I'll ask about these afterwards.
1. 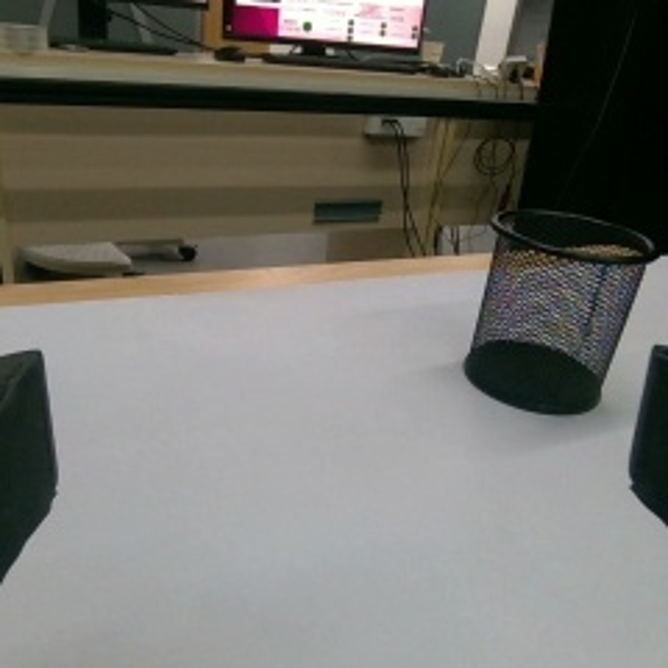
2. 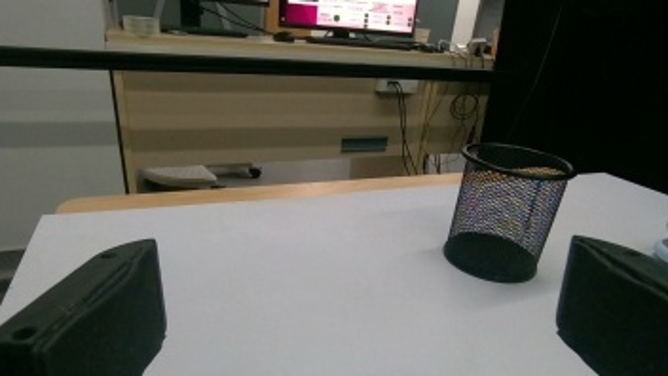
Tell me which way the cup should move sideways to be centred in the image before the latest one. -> left
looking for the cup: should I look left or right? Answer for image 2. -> right
